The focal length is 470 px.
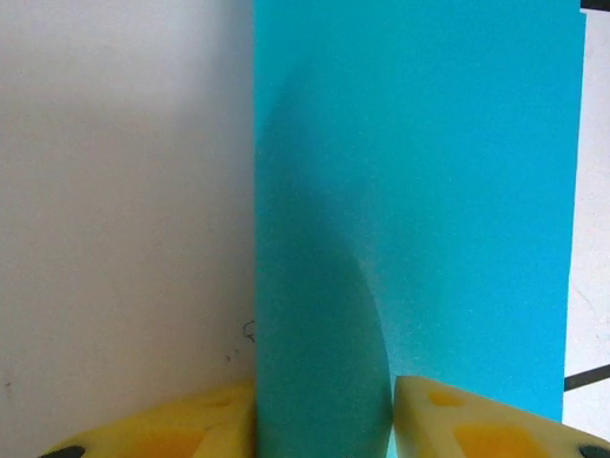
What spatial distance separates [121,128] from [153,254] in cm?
2.2

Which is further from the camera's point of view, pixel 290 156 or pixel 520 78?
pixel 520 78

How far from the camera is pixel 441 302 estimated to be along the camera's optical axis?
102 mm

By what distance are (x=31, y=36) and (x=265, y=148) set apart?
4.2 cm

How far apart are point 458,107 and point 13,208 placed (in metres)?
0.087

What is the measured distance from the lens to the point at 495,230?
0.353 feet

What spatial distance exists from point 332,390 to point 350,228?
0.090ft

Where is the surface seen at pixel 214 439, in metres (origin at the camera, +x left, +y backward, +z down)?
(0.013, -0.067, 0.030)

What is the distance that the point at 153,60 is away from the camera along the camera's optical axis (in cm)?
8.1

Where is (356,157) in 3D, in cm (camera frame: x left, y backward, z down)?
(-0.9, -8.0, -1.2)

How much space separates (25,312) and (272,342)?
41 millimetres

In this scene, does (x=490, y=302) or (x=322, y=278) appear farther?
(x=490, y=302)

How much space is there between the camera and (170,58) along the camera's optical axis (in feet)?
0.269

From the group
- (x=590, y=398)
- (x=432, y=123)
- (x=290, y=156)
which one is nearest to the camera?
(x=290, y=156)

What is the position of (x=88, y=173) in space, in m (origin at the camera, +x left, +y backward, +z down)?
(0.036, -0.079, -0.009)

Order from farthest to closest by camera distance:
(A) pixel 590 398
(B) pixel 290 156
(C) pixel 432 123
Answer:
(A) pixel 590 398 > (C) pixel 432 123 > (B) pixel 290 156

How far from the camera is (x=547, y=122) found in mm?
111

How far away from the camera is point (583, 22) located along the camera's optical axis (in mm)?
113

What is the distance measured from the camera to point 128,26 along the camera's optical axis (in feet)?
0.260

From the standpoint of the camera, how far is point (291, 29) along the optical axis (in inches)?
2.90

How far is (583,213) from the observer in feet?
0.394

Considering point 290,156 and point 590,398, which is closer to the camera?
point 290,156

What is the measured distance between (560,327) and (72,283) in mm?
114
